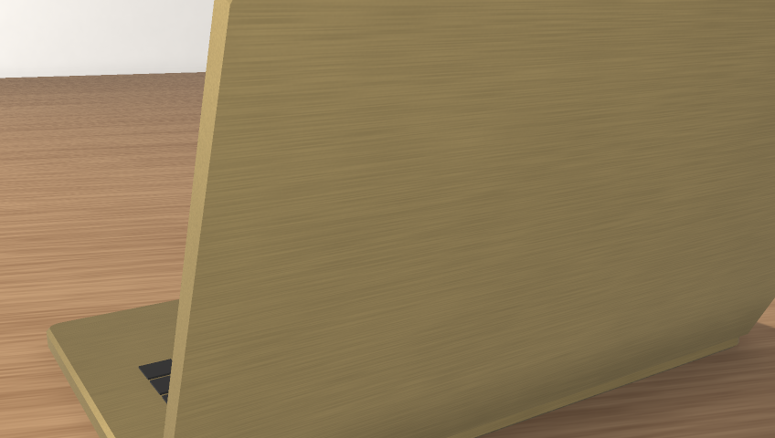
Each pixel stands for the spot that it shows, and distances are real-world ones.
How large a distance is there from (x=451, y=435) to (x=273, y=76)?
211mm

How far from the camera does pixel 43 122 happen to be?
1.44m

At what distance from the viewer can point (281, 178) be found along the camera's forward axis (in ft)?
0.64

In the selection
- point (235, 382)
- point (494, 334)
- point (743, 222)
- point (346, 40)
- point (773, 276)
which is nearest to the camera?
point (346, 40)

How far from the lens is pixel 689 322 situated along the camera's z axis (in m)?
0.39

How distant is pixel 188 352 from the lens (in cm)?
22.0

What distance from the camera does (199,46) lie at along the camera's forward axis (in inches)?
104.34

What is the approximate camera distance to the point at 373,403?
289mm

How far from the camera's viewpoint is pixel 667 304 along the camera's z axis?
36.0 cm

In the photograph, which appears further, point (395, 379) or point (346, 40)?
point (395, 379)

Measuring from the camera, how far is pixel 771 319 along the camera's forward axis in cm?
47.8

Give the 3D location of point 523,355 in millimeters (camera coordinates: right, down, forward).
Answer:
(54, 54, 322)

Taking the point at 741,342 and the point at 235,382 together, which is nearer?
the point at 235,382

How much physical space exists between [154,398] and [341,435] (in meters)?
0.12

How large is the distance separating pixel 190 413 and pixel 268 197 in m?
0.08

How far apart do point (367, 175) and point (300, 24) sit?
0.169 ft

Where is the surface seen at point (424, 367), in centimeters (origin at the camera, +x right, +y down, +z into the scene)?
(1.3, 5.3, 29.0)

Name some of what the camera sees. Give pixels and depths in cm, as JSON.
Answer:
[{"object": "laptop", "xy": [450, 218], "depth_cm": 23.9}]
